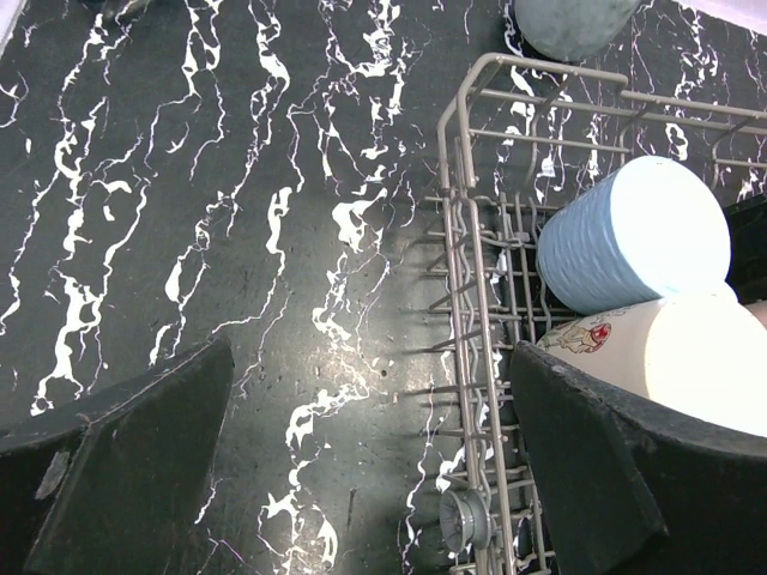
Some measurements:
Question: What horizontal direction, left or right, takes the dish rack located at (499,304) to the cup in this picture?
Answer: Right

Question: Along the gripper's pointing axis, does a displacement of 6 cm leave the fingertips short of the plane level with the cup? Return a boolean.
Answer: True

